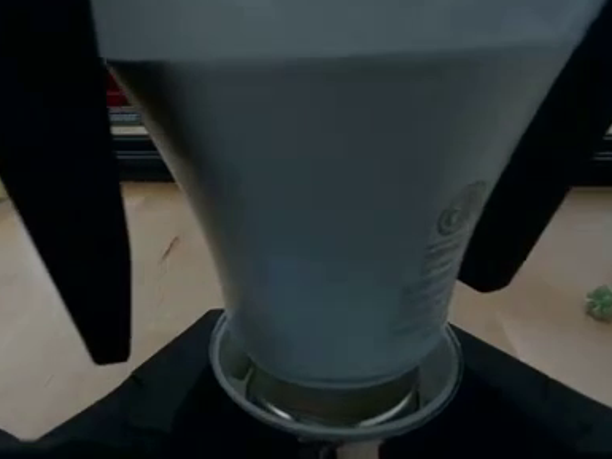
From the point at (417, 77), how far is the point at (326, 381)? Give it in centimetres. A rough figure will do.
4
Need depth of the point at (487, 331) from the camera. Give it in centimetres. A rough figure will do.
23
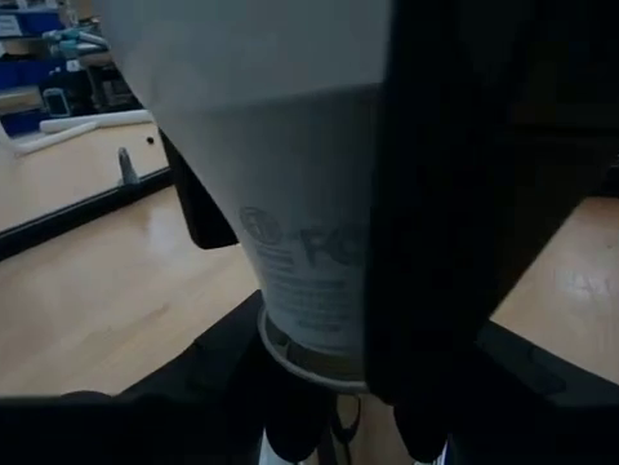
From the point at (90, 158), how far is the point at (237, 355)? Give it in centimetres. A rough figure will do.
83
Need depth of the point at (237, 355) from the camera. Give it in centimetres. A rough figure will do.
7
